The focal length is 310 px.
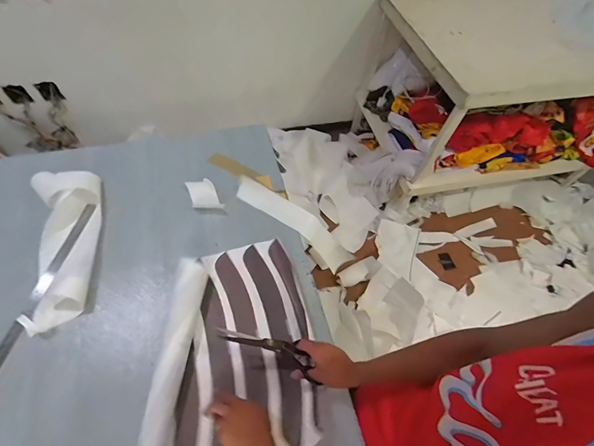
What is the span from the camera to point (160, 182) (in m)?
0.94

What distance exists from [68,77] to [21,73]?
0.20 m

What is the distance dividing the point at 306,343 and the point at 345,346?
639mm

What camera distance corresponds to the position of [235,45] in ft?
5.39

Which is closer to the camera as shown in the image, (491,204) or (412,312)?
(412,312)

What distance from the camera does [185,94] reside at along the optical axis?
6.060 feet

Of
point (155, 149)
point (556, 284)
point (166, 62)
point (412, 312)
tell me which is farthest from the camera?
point (166, 62)

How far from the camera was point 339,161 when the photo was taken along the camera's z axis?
6.185 ft

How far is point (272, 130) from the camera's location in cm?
190.7

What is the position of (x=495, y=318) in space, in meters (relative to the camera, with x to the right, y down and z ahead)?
(0.947, 0.456, 1.456)

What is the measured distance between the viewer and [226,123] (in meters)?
2.03

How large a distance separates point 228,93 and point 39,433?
176.0 centimetres

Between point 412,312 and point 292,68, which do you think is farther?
point 292,68

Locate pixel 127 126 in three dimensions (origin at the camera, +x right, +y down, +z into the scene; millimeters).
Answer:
(-1042, -592, 1871)

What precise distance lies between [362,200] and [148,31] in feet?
4.73

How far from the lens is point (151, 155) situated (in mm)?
1002

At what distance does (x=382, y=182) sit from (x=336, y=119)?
2.179ft

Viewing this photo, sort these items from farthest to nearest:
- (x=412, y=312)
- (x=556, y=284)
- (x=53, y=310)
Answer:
1. (x=556, y=284)
2. (x=412, y=312)
3. (x=53, y=310)

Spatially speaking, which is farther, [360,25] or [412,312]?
[360,25]

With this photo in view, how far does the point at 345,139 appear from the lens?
196.9cm

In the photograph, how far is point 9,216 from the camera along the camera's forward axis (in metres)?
0.87

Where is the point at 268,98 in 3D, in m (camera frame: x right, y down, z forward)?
(-0.183, -0.786, 1.927)

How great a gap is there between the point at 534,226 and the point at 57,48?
106.85 inches
